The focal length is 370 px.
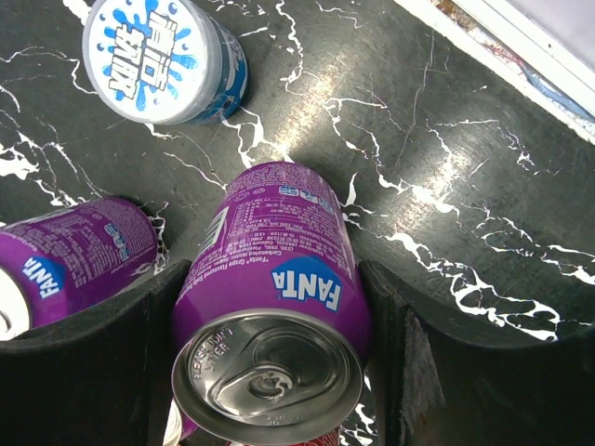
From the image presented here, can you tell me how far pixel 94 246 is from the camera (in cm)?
20.6

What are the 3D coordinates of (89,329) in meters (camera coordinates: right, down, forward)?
(-0.044, 0.022, 0.077)

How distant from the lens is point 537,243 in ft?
0.781

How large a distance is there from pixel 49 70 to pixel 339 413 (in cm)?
28.5

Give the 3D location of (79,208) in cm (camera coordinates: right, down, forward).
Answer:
(-13.5, -1.1, 22.5)

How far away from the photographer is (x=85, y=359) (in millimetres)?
70

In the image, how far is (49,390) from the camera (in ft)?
0.197

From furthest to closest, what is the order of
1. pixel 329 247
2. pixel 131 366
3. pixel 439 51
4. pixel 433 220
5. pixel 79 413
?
pixel 433 220, pixel 439 51, pixel 329 247, pixel 131 366, pixel 79 413

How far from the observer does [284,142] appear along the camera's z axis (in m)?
0.243

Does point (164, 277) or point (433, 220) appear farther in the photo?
point (433, 220)

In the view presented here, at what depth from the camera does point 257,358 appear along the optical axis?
9.8 centimetres

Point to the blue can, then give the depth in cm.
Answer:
(159, 60), 17.1 cm

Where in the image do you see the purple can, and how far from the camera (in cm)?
[79,245], 19.6 cm

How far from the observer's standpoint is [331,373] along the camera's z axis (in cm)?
10.2

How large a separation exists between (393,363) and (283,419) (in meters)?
0.037

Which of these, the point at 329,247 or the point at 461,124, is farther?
the point at 461,124

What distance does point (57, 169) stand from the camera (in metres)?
0.270

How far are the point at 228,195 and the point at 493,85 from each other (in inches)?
6.85

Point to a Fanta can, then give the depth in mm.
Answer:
[280, 237], 112 mm

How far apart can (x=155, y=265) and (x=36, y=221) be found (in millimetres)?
97
